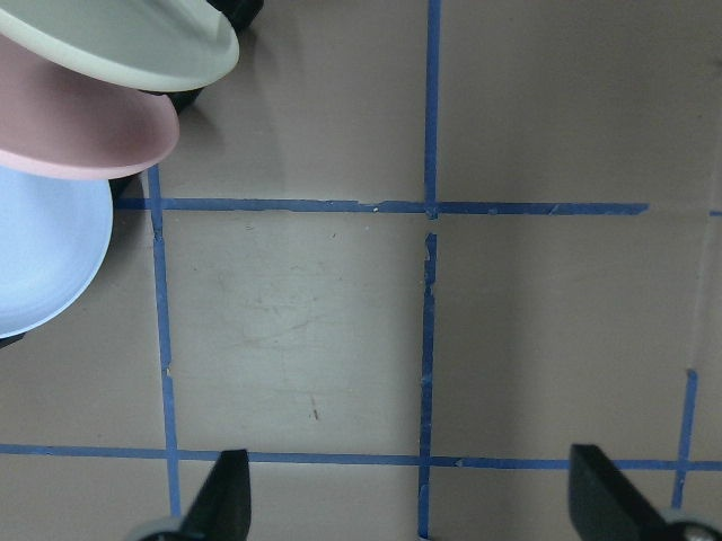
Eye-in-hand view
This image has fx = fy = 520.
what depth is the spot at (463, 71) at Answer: 43.3 centimeters
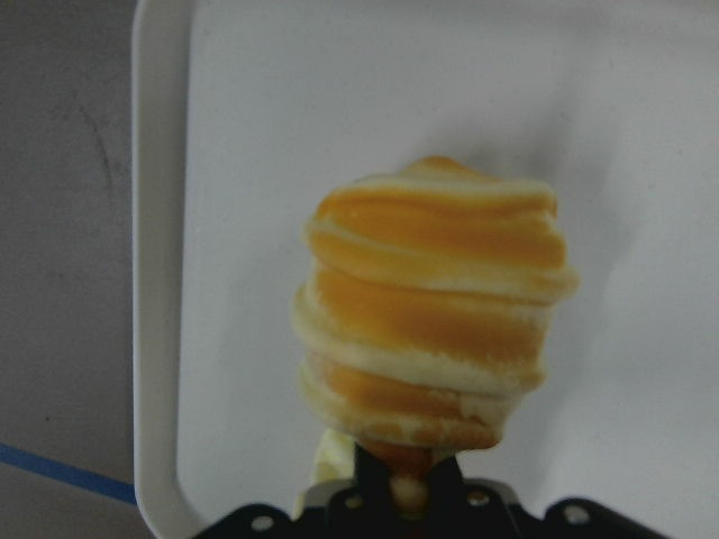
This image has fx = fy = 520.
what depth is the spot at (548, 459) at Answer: 17.4 centimeters
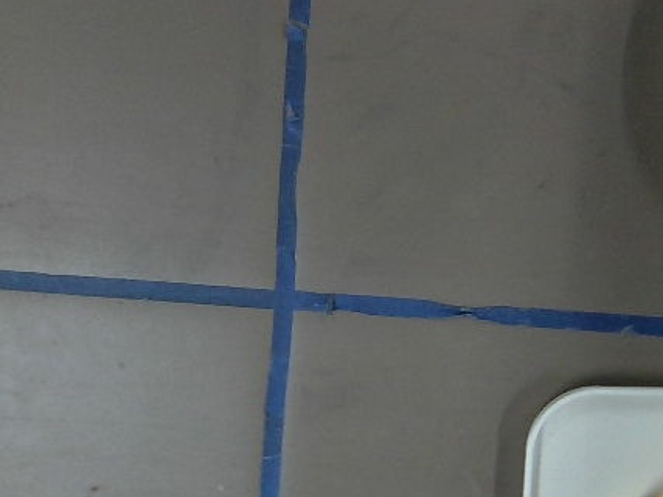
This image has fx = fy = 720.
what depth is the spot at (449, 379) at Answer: 36.8 centimeters
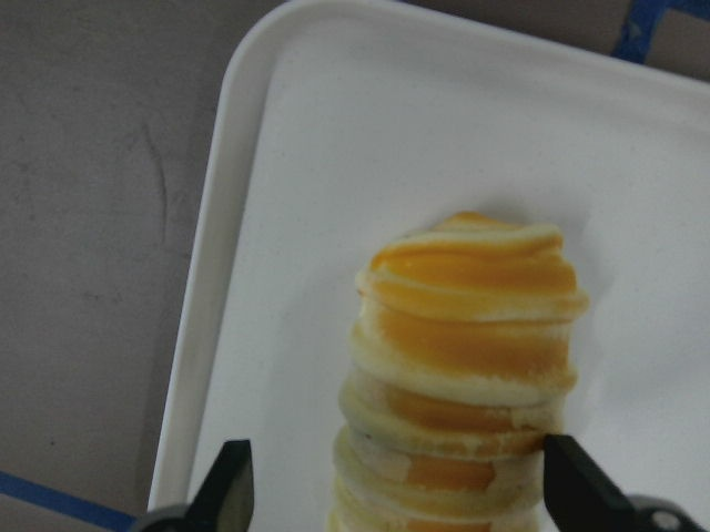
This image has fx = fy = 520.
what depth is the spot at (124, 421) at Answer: 19.5 centimeters
